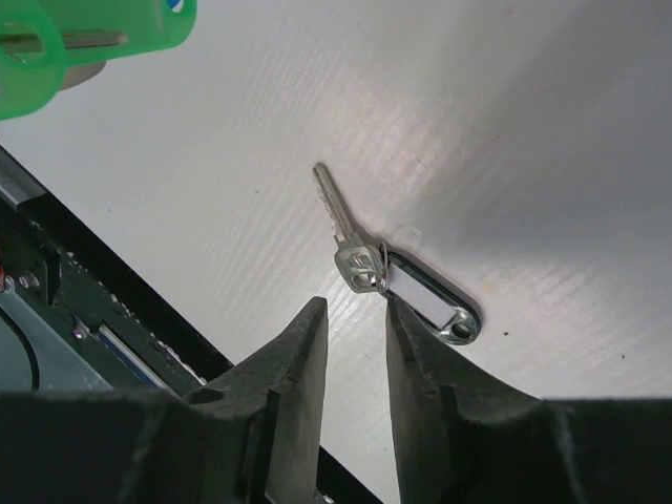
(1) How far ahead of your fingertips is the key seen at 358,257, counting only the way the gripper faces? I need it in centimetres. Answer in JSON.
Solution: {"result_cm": 2.8}
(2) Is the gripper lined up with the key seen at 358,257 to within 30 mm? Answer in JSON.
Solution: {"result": true}
